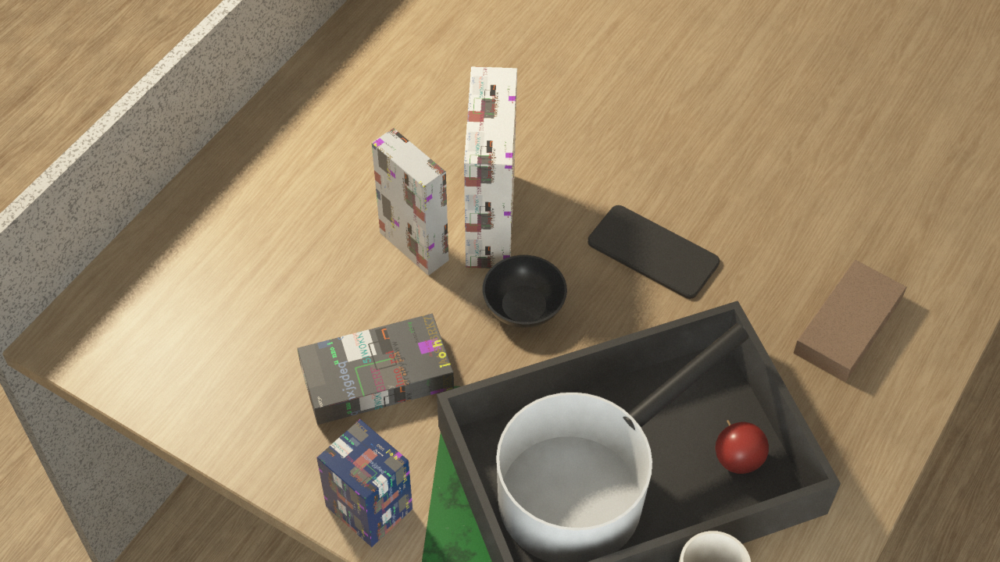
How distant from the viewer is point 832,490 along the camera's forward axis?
1.626 metres

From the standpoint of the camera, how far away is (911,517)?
2370 millimetres

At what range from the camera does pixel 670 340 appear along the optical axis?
69.16 inches

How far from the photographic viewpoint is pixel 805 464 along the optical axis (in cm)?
167.3

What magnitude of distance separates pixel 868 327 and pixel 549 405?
421 millimetres

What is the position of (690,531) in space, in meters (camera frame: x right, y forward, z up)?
(0.205, 1.582, -0.270)

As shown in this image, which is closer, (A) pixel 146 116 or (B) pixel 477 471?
(B) pixel 477 471

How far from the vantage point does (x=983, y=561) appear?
2326 mm

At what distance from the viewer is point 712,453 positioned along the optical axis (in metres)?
1.719

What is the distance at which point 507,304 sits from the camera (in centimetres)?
183.7

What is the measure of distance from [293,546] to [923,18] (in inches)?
49.32

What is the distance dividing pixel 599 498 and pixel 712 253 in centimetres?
38.2

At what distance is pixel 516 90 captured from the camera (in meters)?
1.773

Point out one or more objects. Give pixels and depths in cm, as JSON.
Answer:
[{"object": "phone", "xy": [654, 251], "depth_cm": 188.2}]

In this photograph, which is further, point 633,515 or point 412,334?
point 412,334

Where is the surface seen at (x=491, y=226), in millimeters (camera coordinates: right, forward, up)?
(-11, 1802, 66)

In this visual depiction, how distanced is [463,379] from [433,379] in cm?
5.2

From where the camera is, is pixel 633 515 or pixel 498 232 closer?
pixel 633 515
